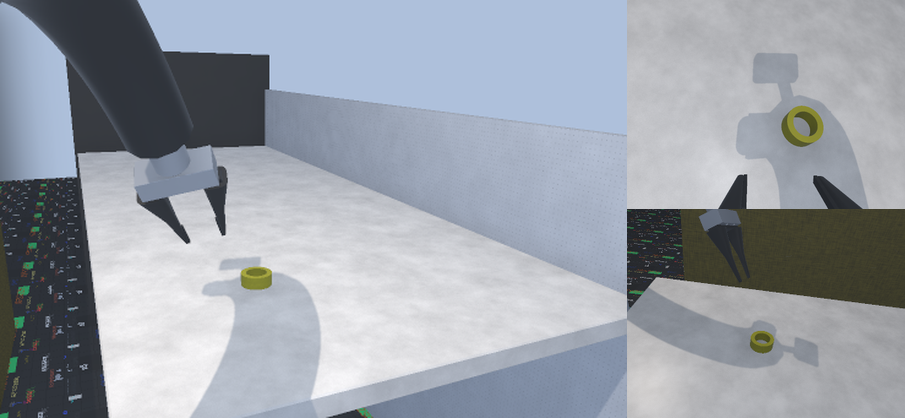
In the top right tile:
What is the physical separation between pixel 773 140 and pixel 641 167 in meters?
0.146

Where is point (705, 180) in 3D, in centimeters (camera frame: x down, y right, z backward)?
(7.9, -6.3, -20.9)

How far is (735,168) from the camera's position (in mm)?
224

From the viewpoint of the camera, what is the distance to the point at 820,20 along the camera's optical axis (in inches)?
14.86

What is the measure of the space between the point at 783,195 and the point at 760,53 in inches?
7.56

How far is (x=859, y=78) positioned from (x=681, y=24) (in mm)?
279

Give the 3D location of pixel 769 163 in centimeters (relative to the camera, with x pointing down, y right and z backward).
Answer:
(6.8, 0.4, -23.9)

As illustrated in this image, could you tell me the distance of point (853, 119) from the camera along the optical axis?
0.996 ft

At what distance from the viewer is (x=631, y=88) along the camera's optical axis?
22.7cm

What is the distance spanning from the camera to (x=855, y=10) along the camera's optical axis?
420 mm

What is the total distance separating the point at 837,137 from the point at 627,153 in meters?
0.249

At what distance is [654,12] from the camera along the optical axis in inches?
11.07

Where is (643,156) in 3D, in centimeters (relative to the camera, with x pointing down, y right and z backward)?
(5.3, -12.5, -20.1)

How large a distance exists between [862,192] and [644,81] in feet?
0.967

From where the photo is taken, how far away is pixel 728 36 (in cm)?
30.2

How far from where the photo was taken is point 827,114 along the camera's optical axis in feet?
0.963

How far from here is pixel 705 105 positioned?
245 millimetres
